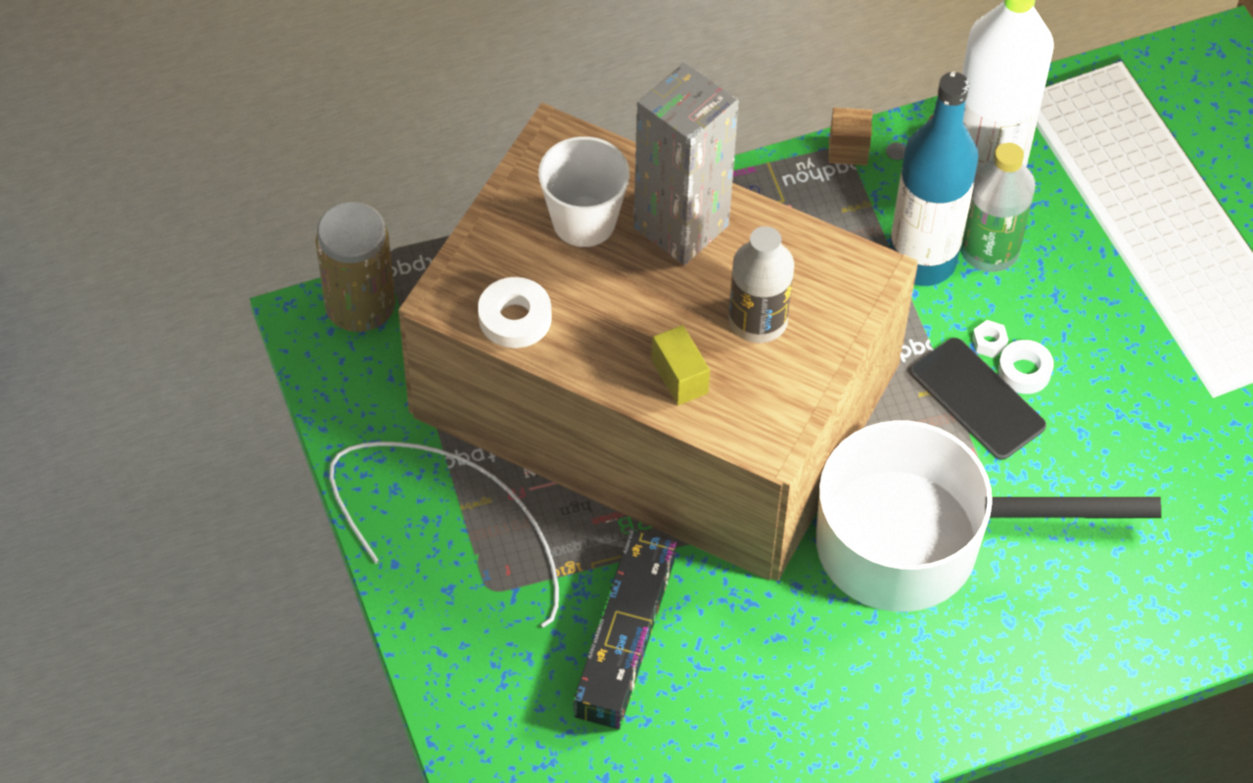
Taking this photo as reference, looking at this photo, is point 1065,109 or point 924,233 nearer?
point 924,233

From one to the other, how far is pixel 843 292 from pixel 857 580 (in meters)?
0.289

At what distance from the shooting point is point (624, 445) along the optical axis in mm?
2677

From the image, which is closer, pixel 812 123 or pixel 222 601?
pixel 222 601

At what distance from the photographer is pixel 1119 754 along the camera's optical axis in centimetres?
341.0

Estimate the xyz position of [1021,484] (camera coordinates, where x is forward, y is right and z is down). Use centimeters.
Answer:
(281.5, 41.0, 9.7)

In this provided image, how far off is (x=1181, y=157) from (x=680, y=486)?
752 millimetres

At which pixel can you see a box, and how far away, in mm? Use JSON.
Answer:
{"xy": [684, 162], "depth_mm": 2589}

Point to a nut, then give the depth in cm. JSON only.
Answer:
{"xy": [993, 332], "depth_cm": 290.8}

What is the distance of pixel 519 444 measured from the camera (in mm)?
2782

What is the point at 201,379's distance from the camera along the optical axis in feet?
12.117

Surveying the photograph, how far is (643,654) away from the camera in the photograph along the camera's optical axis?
2.693 m

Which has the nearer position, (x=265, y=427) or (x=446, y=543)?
(x=446, y=543)

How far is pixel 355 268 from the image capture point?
9.193 ft

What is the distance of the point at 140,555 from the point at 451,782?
3.423 feet

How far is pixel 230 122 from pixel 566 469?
135.0 centimetres

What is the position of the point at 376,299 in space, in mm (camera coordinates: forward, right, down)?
(2860, -264, -98)

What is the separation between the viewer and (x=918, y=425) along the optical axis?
2.740 metres

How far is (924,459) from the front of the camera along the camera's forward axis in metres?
2.785
